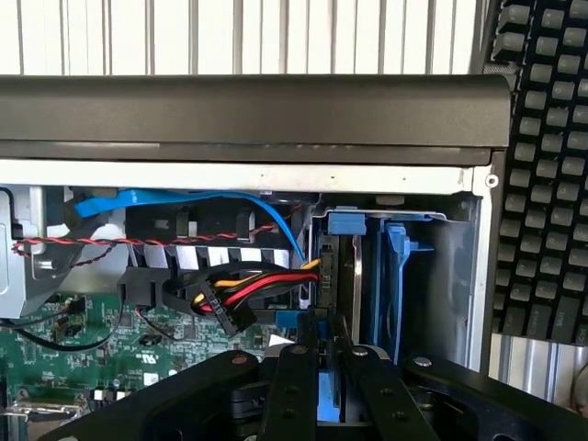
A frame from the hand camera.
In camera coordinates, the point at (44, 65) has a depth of 0.329m.
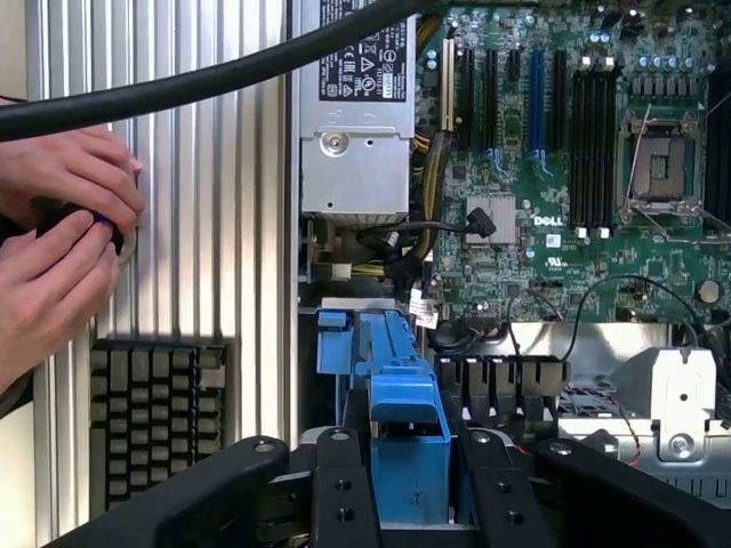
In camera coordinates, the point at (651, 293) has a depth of 0.412m.
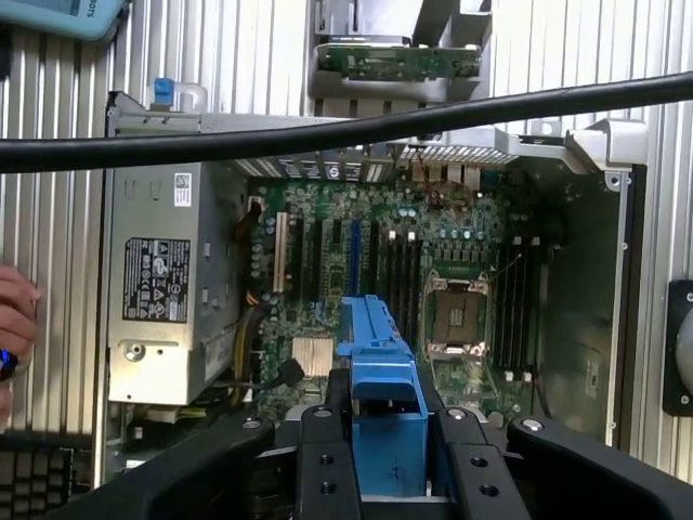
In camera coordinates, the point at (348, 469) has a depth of 0.083m.
